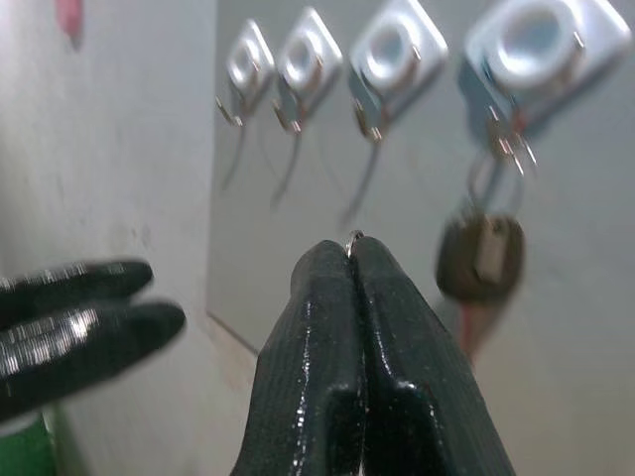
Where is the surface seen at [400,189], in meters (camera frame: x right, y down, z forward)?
(0.037, -0.018, 0.181)

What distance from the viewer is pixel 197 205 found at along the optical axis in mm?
341

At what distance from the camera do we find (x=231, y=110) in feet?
0.924

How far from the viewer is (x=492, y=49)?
0.143 meters

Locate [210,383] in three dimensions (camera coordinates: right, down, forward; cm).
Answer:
(-9.7, 13.7, 36.5)

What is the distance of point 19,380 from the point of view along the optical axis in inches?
4.08

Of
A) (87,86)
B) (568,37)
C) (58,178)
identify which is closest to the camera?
(568,37)

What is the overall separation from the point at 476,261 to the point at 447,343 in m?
0.081

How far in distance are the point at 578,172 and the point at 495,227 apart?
0.098 ft

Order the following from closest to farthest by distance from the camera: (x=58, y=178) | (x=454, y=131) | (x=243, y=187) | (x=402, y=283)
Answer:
(x=402, y=283)
(x=454, y=131)
(x=243, y=187)
(x=58, y=178)

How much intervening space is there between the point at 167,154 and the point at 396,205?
0.268 meters

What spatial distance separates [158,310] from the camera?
136 millimetres

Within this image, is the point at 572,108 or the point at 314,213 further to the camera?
the point at 314,213

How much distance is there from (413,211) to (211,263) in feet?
0.670

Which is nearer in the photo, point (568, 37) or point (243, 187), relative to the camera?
point (568, 37)

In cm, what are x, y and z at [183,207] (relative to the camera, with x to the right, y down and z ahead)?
(-12.2, -2.1, 36.5)

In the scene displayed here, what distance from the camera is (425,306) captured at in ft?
0.232

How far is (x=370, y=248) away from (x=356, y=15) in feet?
0.475

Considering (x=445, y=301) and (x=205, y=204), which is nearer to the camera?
(x=445, y=301)

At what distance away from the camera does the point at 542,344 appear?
14.1 cm

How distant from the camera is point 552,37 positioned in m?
0.127

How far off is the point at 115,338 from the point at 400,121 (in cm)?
13.8

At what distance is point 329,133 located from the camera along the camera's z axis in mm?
210
